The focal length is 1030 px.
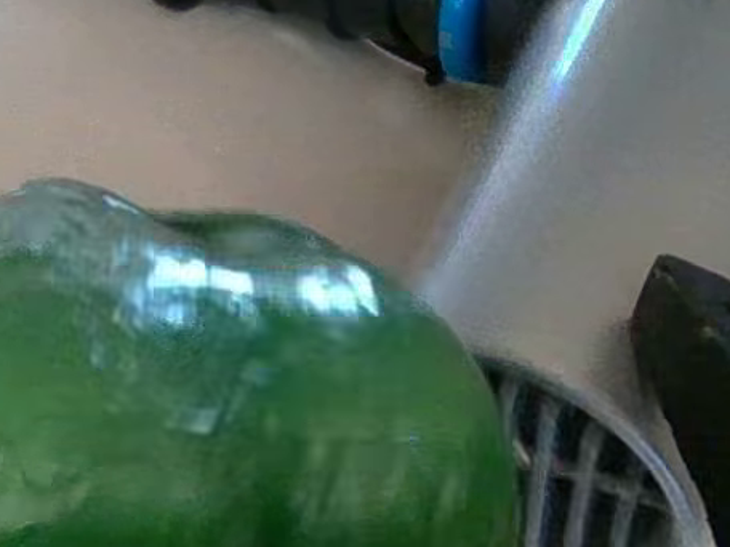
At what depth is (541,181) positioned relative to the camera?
16.3cm

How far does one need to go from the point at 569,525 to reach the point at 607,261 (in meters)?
0.037

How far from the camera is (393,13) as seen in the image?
27.0 centimetres

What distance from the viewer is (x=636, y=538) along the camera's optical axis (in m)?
0.147

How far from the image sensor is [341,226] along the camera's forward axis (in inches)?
9.24

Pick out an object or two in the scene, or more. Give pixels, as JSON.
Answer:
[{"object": "pepper", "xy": [154, 536]}]

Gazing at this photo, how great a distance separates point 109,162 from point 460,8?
0.290ft

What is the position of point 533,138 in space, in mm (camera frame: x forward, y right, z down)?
(172, 25, -21)

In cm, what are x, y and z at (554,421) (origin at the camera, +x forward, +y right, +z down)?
(14.6, 2.5, 2.0)

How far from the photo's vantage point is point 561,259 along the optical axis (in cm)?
15.0

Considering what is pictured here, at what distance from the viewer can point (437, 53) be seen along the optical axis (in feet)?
0.866

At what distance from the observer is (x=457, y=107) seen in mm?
280

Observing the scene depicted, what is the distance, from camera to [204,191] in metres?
0.235
